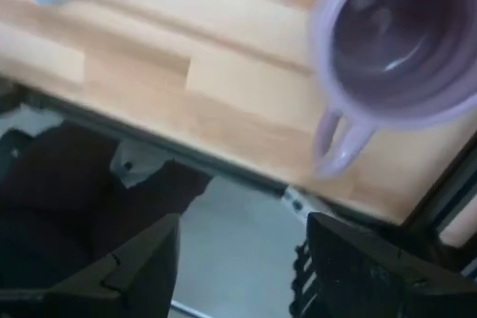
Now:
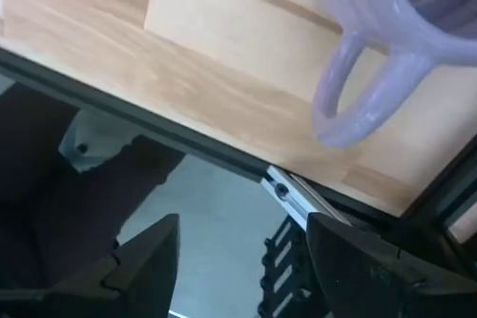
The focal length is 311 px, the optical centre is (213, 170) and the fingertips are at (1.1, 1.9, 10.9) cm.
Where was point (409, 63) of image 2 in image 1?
[355, 131]
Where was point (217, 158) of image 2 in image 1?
[243, 180]
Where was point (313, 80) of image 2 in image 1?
[315, 121]
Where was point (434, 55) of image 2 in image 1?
[369, 128]
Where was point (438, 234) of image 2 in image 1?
[429, 240]
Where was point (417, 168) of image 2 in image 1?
[412, 184]
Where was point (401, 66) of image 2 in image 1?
[351, 132]
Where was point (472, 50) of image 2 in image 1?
[393, 124]
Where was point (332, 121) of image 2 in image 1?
[323, 159]
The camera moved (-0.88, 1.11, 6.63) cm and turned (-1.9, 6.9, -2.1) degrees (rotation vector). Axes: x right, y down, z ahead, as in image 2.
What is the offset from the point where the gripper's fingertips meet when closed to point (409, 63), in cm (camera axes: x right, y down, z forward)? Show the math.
Match in image 1: (355, 131)
Lens distortion: small
With the camera's turn undone = (355, 131) rotated by (1.9, -6.9, 2.1) degrees = (314, 127)
Disparity in x = 314 - 409 = -95 px
Pixels from centre = 314 - 213 = 101 px
Depth = (focal length × move right - pixels from centre × move ahead) / disparity = (311 × (-0.88) - 101 × 6.63) / (-95) = (-273.68 - 669.63) / (-95) = -943.31 / (-95) = 9.9 cm
Right of the camera ≈ 6.4 cm
Down from the camera ≈ -3.5 cm
From the fingertips = (right, down, depth) - fingertips = (6.4, -3.5, 9.9) - (1.1, 1.9, 10.9) = (5.3, -5.4, -1.0) cm
Between the fingers? no
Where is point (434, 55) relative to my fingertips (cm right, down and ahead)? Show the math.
Match in image 1: (369, 128)
Lens distortion: small
With the camera's turn undone = (369, 128) rotated by (1.9, -6.9, 2.1) degrees = (327, 125)
Disparity in x = 327 - 434 = -107 px
Pixels from centre = 327 - 213 = 114 px
Depth = (focal length × move right - pixels from centre × move ahead) / disparity = (311 × (-0.88) - 114 × 6.63) / (-107) = (-273.68 - 755.82) / (-107) = -1029.5 / (-107) = 9.6 cm
Right of the camera ≈ 7.0 cm
Down from the camera ≈ -3.6 cm
From the fingertips = (right, down, depth) - fingertips = (7.0, -3.6, 9.6) - (1.1, 1.9, 10.9) = (5.9, -5.5, -1.3) cm
Between the fingers? no
